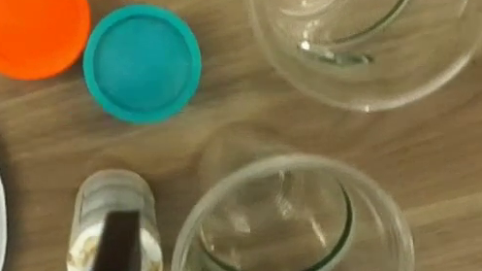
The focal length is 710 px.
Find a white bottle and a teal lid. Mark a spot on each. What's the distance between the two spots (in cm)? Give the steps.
White bottle: pixel (115, 189), depth ≈ 34.1 cm
Teal lid: pixel (142, 53), depth ≈ 30.9 cm
Difference across the image ≈ 6.3 cm
Depth difference = 34.1 − 30.9 = 3.2 cm
Total distance = √(difference across the image² + depth difference²) = √(6.3² + 3.2²) = 7.1 cm
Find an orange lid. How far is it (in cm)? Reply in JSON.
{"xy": [25, 7], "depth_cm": 29.6}
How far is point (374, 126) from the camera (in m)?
0.383
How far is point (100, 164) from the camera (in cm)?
37.3
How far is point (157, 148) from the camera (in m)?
0.374
